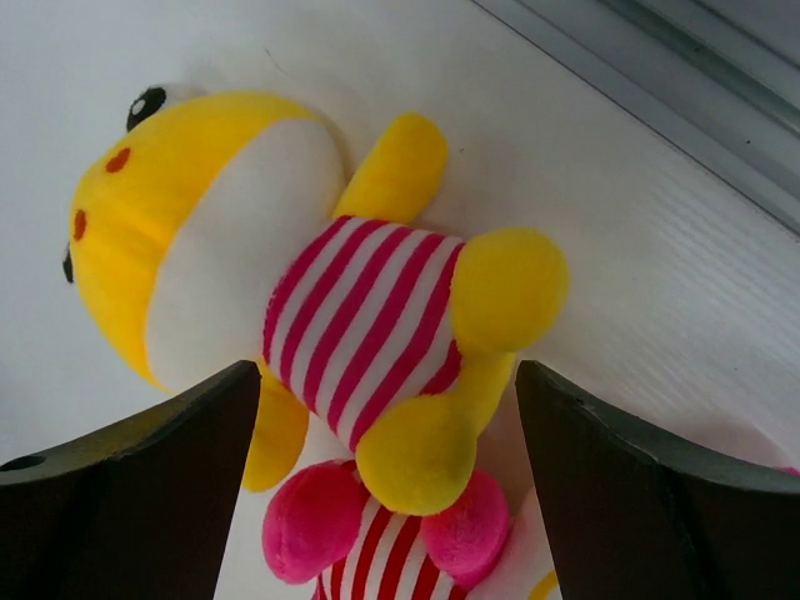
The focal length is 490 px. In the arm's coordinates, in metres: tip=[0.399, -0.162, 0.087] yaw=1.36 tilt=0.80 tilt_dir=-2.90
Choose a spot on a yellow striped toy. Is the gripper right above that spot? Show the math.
Yellow striped toy: at (313, 313)
Spot straight below the gripper: (387, 370)
Error right in the picture ≈ -0.026 m
Error up in the picture ≈ 0.016 m
Picture right, in the arm's axes = (cos(yaw), sin(yaw)) = (cos(1.36), sin(1.36)) = (0.209, 0.978)
Picture up, in the arm's axes = (-sin(yaw), cos(yaw)) = (-0.978, 0.209)
Move = error right × picture right + error up × picture up = -0.026 × (0.209, 0.978) + 0.016 × (-0.978, 0.209) = (-0.021, -0.022) m
Target = tip + move = (0.399, -0.162) + (-0.021, -0.022) = (0.378, -0.184) m
Distance to move = √((-0.021)² + (-0.022)²) = 0.030 m
Lined up (within 0.02 m)? 0.030 ≥ 0.02, so no
